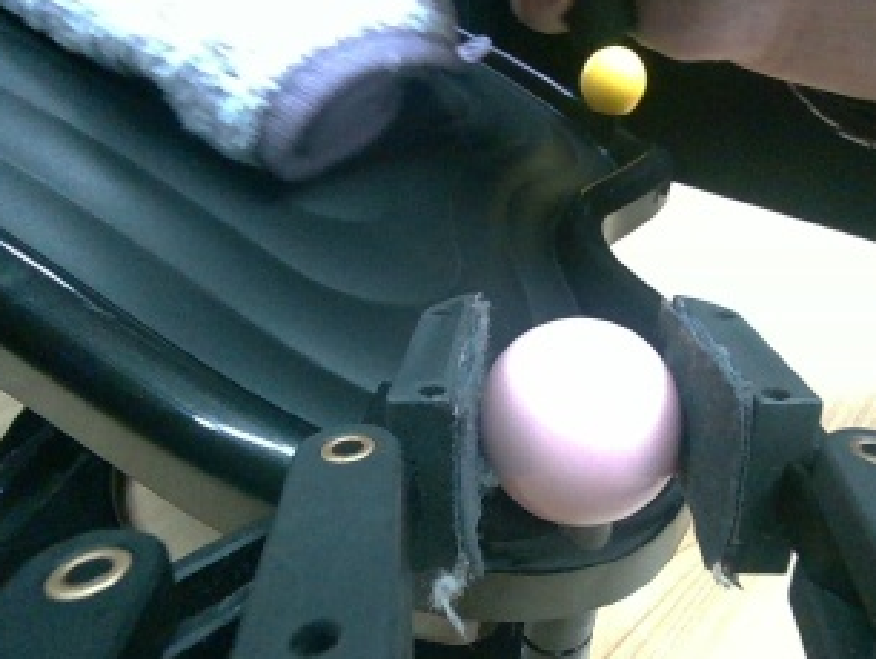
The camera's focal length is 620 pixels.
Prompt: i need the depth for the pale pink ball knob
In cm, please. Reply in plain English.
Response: The pale pink ball knob sits 8.4 cm from the camera.

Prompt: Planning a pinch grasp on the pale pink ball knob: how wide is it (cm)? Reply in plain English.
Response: Edge to edge, the pale pink ball knob spans 2.8 cm.

